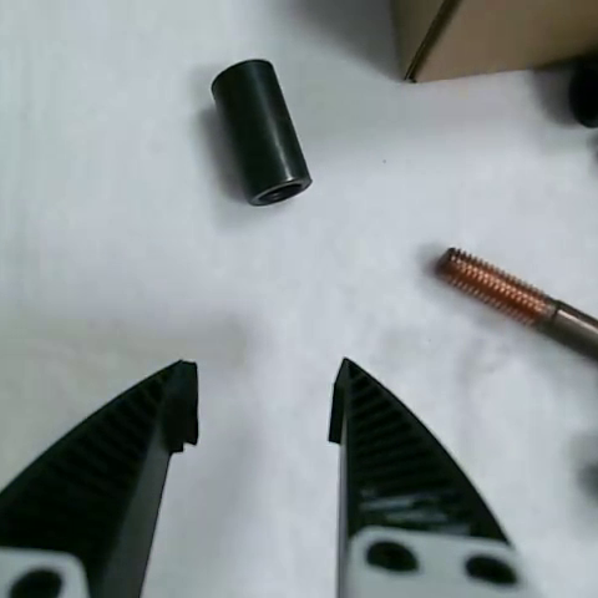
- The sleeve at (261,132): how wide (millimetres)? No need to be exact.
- 18 mm
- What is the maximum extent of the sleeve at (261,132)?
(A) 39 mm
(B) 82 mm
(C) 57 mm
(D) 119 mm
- (A)
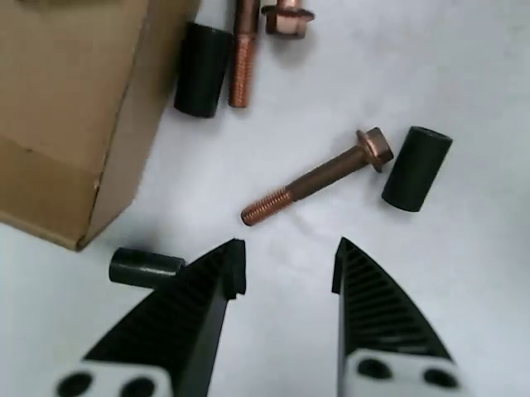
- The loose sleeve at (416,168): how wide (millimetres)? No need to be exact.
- 18 mm
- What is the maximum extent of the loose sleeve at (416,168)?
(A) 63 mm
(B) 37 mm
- (B)
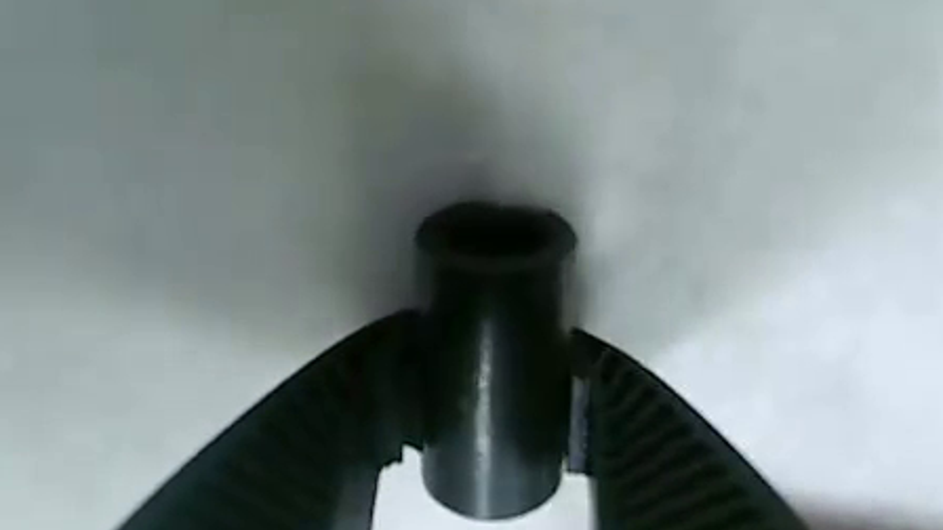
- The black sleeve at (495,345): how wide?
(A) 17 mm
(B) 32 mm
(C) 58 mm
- (A)
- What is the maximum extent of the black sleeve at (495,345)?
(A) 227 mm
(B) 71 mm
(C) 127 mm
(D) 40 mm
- (D)
